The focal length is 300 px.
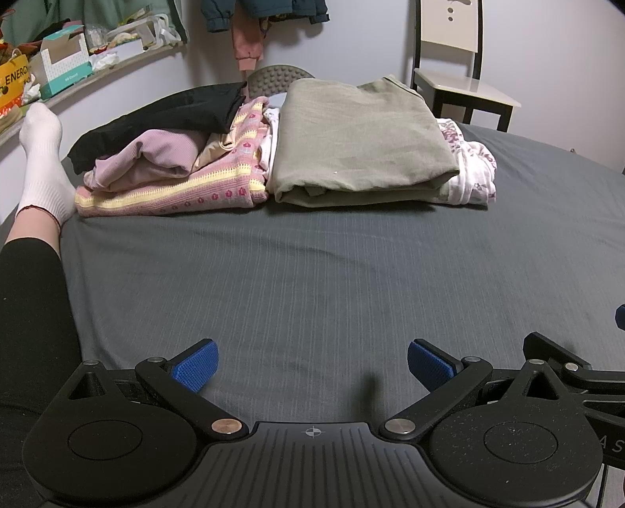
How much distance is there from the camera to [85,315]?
0.675ft

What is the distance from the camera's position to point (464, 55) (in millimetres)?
1103

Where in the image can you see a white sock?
(40, 162)

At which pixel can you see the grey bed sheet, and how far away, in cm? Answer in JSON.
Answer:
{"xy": [313, 273], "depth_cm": 23.3}

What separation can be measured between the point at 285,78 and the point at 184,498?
1.64 meters

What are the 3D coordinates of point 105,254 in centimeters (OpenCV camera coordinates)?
(-21.7, -0.2, 25.4)

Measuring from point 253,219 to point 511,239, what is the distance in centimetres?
26.4

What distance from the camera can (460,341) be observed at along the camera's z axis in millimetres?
188

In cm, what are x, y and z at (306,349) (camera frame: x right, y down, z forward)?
(-0.4, 6.4, 19.0)

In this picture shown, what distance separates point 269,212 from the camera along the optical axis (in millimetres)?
285

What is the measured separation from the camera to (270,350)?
0.623ft

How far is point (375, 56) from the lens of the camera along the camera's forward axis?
122.8cm

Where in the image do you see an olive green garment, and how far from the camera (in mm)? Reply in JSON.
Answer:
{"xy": [361, 142], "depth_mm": 272}

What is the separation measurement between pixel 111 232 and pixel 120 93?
763 mm

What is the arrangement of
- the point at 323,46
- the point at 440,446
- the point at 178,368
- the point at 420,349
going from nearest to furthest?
the point at 440,446 → the point at 178,368 → the point at 420,349 → the point at 323,46

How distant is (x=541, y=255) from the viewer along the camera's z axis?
9.45 inches

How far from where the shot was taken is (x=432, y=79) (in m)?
0.99

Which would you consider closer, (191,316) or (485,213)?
(191,316)

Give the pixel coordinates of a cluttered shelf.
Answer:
[77, 63]

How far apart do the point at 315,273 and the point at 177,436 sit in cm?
18.7

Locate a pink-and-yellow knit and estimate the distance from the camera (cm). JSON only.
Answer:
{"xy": [175, 198], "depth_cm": 28.0}

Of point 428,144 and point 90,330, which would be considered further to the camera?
point 428,144
